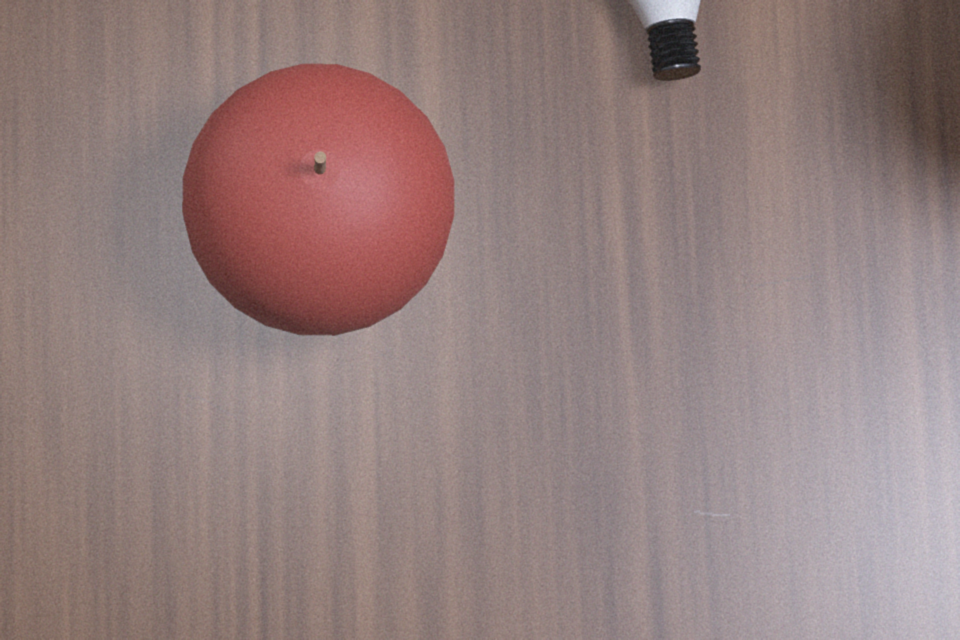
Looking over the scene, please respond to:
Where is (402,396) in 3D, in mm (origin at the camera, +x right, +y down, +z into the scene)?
(-18, 18, 605)

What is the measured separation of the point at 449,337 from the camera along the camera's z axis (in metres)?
0.608

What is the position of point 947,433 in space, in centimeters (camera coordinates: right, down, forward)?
(11.1, 2.7, 61.2)

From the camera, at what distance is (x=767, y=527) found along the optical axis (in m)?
0.605

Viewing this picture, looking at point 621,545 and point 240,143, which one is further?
point 621,545

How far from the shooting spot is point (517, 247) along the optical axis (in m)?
0.614

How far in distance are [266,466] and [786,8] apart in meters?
0.169

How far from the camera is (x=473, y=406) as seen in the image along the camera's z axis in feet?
1.987

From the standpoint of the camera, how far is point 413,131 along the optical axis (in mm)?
568

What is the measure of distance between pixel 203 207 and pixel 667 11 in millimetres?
124

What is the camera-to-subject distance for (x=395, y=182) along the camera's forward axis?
56.0cm

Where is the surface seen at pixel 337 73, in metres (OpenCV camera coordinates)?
(-0.032, -0.055, 0.570)

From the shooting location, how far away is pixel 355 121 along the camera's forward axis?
56.0cm

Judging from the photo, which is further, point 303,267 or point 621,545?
point 621,545

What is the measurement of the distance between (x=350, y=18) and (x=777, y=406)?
0.138 m

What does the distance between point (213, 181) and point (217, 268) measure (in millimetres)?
20

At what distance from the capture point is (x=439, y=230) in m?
0.572

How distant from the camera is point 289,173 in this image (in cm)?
55.5

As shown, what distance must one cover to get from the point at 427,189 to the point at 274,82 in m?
0.041

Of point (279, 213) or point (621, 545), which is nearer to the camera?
point (279, 213)
